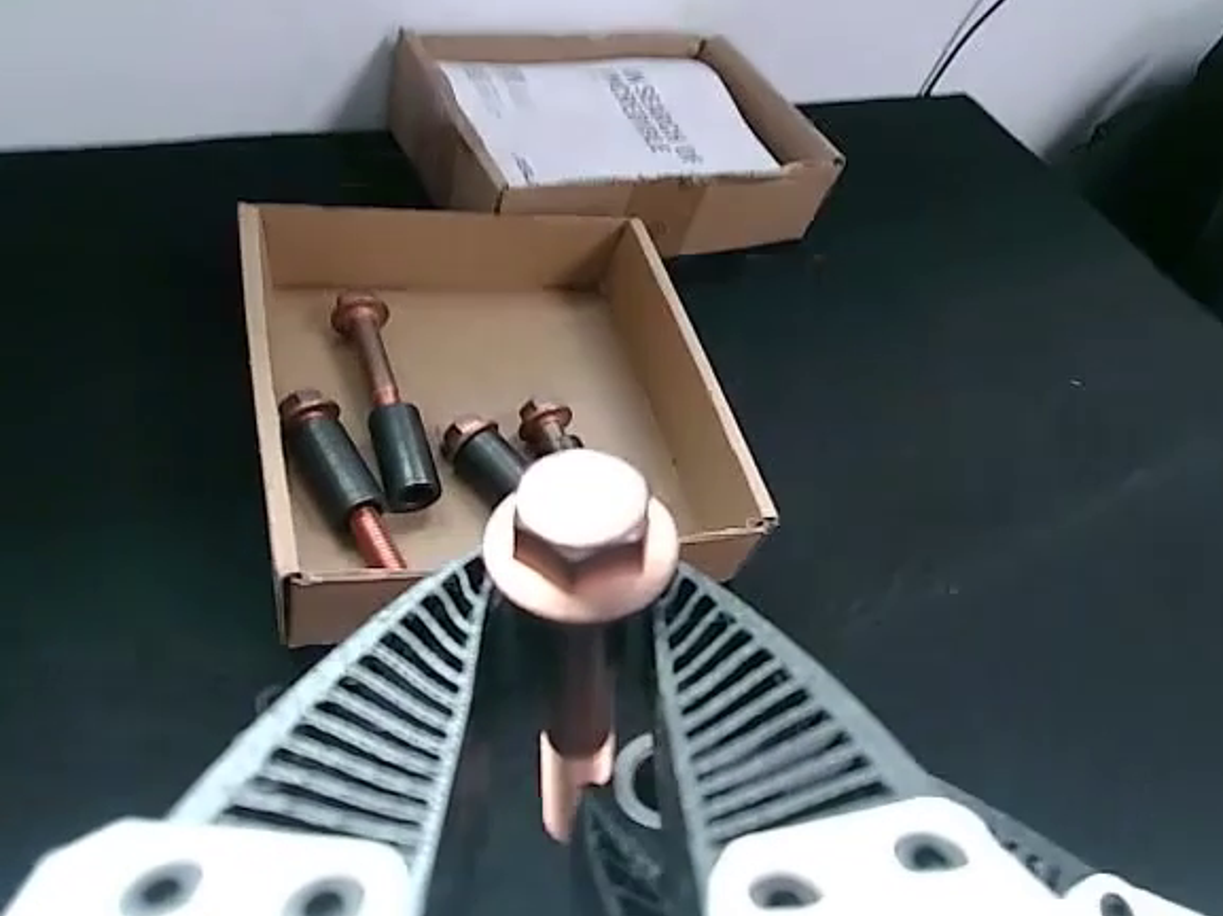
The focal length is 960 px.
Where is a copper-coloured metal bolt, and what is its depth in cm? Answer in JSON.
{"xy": [543, 423], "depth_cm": 35.0}
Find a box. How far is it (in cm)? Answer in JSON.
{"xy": [694, 213], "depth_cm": 44.7}
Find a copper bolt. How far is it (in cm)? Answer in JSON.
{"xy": [361, 312], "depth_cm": 35.8}
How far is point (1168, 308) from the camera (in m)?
0.598
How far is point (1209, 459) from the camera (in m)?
0.504
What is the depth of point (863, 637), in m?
0.354
